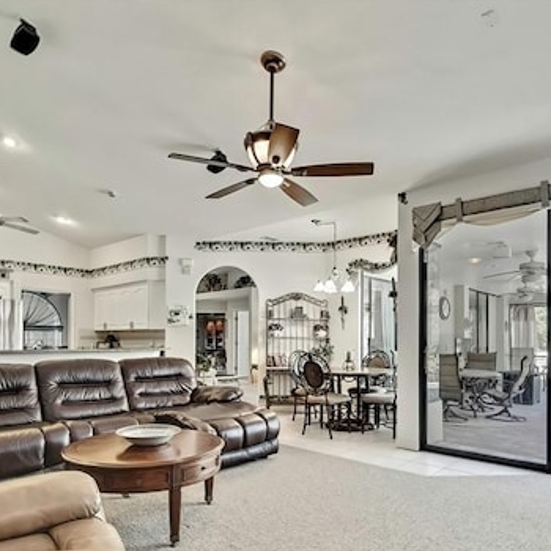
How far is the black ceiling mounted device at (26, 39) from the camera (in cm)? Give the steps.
Edges: (33, 24), (18, 53)
Physical size ≈ 20.9 cm
Apparent size = √((33 − 18)² + (53 − 24)²) = 33 px
Focal length ≈ 480 px
Distance = focal length × physical size / apparent size = 480 × 20.9 / 33 = 304.0 cm
